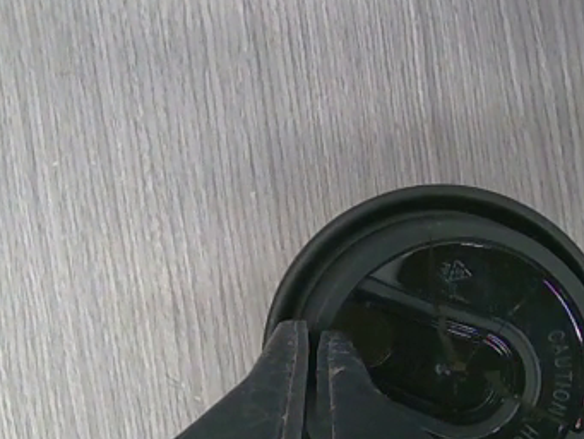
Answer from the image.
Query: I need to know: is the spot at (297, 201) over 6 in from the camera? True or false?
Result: True
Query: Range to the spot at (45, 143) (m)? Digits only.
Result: 0.259
